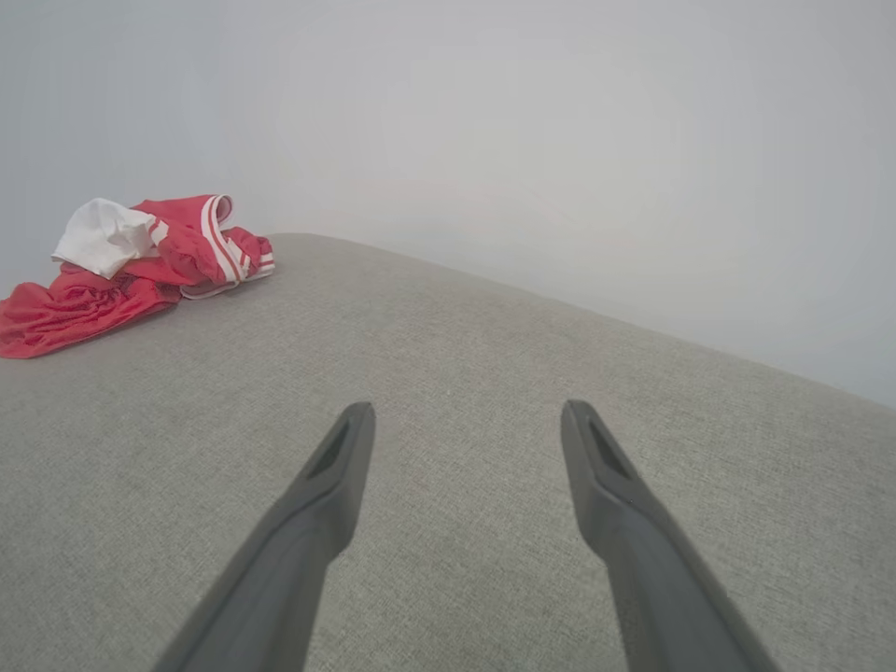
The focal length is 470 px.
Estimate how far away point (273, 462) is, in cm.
27.9
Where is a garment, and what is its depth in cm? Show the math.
Location: (194, 258)
Edges: (98, 199), (139, 317)
Size in pixels = sqrt((139 - 98)**2 + (317 - 199)**2) = 125 px
Actual size ~ 10.5 cm
Depth = focal length * actual size / size in pixels = 470 * 10.5 / 125 = 39.5 cm
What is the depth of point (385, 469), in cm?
26.8
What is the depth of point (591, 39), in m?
0.458
